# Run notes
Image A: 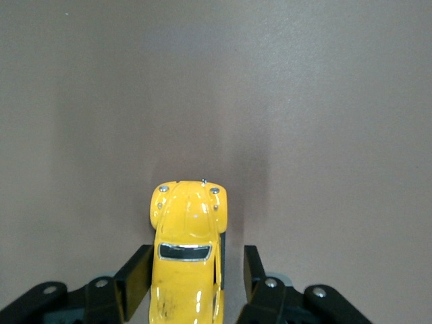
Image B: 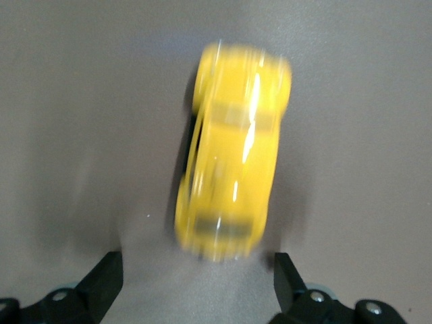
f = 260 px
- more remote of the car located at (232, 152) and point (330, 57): point (330, 57)
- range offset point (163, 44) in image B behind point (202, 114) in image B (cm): 2
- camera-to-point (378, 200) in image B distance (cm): 16
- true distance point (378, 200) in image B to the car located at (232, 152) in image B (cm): 10
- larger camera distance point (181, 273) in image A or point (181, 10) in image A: point (181, 10) in image A
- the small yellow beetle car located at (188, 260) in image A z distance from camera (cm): 13
